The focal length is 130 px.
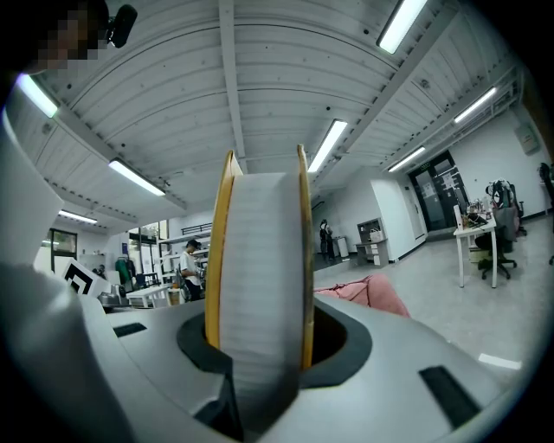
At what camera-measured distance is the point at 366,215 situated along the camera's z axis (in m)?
3.422

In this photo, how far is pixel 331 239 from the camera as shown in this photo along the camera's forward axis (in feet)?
15.020

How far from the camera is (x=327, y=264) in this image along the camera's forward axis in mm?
3964

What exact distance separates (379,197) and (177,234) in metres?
6.730

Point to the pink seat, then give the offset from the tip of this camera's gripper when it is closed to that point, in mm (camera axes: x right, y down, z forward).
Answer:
(373, 292), offset (577, 337, 505)

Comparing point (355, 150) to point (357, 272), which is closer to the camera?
point (355, 150)

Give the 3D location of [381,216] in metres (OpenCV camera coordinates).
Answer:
(2.830, -0.261, 2.959)

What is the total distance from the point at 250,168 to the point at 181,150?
4.431 ft

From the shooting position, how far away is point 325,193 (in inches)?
182.28

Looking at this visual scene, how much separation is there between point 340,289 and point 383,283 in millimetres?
262

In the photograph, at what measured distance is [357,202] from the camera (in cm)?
365.6

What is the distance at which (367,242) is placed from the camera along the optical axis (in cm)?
329.4

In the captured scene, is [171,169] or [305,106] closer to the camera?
[305,106]

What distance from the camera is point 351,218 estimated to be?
13.084ft

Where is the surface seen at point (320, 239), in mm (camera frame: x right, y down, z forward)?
(1666, 483, 4730)

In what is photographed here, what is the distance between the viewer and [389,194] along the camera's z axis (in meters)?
3.115

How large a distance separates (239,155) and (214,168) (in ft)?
2.286

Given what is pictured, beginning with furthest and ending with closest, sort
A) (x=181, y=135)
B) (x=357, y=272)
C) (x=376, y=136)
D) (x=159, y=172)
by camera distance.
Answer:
(x=357, y=272) → (x=376, y=136) → (x=159, y=172) → (x=181, y=135)
